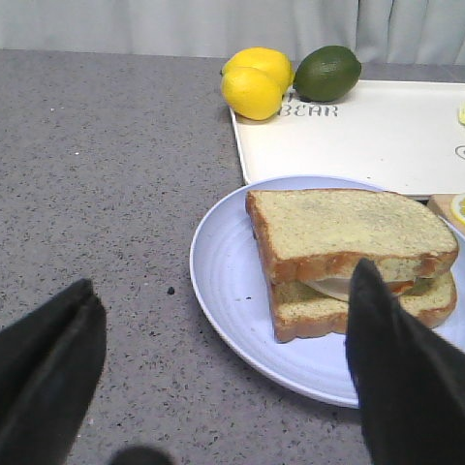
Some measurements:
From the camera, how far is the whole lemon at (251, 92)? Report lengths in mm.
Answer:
Around 536 millimetres.
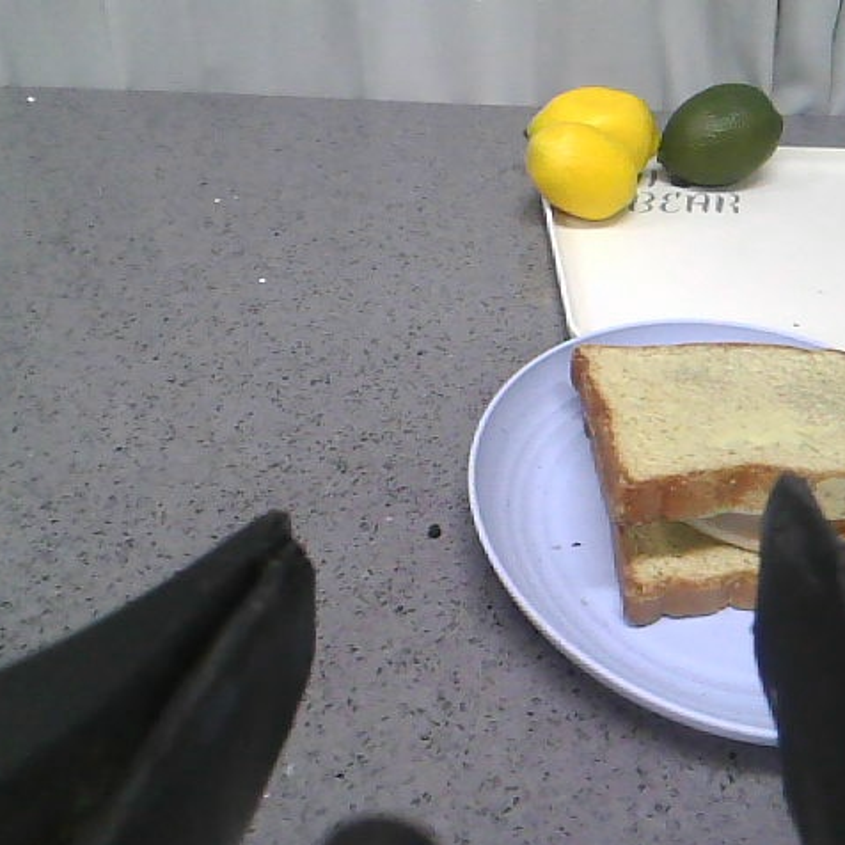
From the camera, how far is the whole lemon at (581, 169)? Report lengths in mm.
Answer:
Around 537 millimetres.
